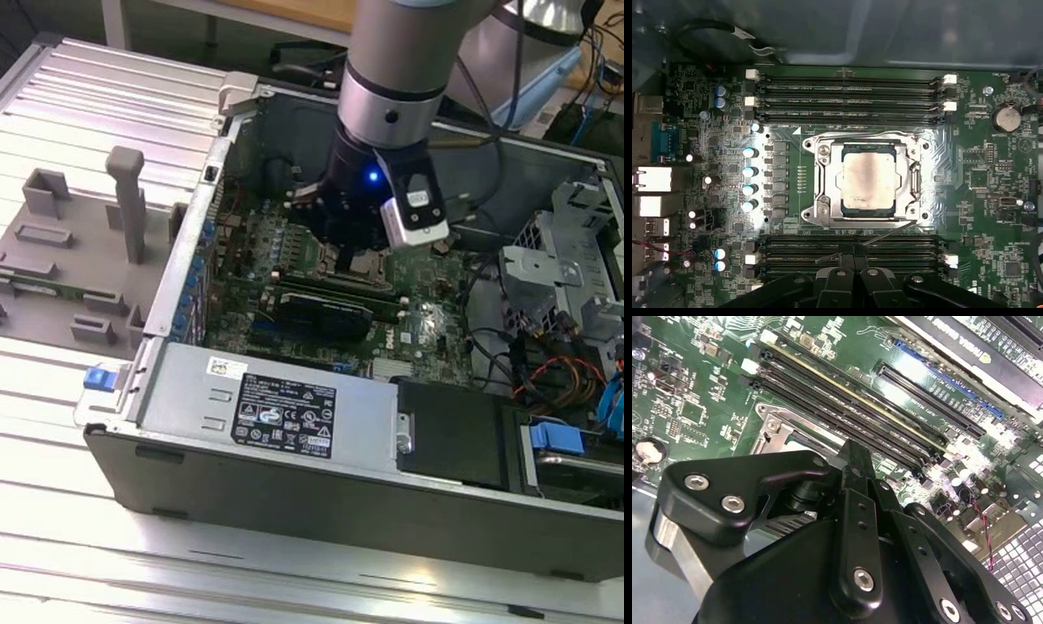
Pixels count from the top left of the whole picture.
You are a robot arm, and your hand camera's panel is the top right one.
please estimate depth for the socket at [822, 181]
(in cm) 20.1 cm
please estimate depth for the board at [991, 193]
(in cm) 21.0 cm
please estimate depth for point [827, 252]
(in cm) 19.9 cm
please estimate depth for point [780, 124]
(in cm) 20.5 cm
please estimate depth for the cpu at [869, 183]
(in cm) 19.8 cm
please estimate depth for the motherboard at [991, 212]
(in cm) 21.0 cm
